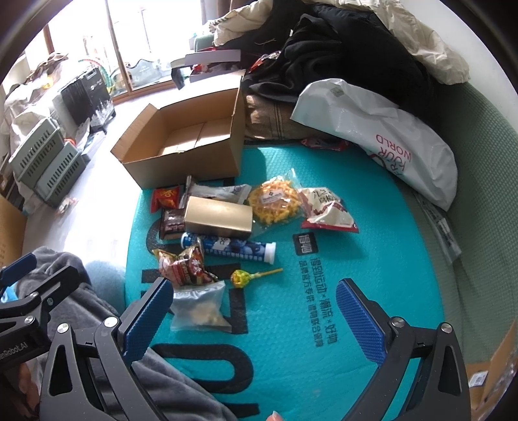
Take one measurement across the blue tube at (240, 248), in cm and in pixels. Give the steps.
Real size ~ 14.5 cm
Edges: (180, 242), (275, 253)
Size in the image = sqrt((275 - 180)**2 + (253 - 242)**2) = 96 px
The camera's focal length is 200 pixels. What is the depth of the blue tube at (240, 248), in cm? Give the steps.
Distance = focal length * real size / size in the image = 200 * 14.5 / 96 = 30.2 cm
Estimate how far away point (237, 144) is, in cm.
35.9
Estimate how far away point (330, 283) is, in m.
0.28
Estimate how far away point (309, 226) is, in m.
0.30
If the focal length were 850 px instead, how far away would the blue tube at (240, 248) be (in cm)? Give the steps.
Distance = focal length * real size / size in the image = 850 * 14.5 / 96 = 128.4 cm
